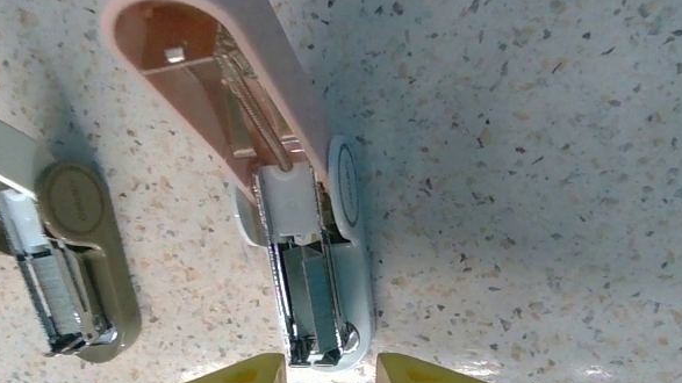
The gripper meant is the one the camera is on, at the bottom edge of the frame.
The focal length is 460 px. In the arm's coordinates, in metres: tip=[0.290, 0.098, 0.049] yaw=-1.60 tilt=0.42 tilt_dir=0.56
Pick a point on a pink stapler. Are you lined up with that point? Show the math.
Pink stapler: pixel (229, 98)
Going straight down, the gripper lands at: (354, 327)
Gap right in the picture: about -0.019 m
Gap up in the picture: about 0.055 m
Picture right, in the arm's axes = (cos(yaw), sin(yaw)) = (cos(-1.60), sin(-1.60)) = (-0.029, -1.000)
Picture up, in the arm's axes = (-sin(yaw), cos(yaw)) = (1.000, -0.029)
Move = gap right * picture right + gap up * picture up = -0.019 * (-0.029, -1.000) + 0.055 * (1.000, -0.029) = (0.056, 0.017) m
Goal = tip + move = (0.290, 0.098) + (0.056, 0.017) = (0.346, 0.115) m
Length of the move = sqrt(0.056^2 + 0.017^2) = 0.059 m
Lined up (within 0.02 m)? 0.059 >= 0.02, so no
